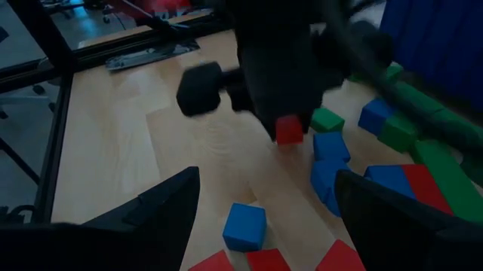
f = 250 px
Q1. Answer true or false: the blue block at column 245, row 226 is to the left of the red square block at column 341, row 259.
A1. true

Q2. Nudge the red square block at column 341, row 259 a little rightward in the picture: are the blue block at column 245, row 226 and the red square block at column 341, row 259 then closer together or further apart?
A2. further apart

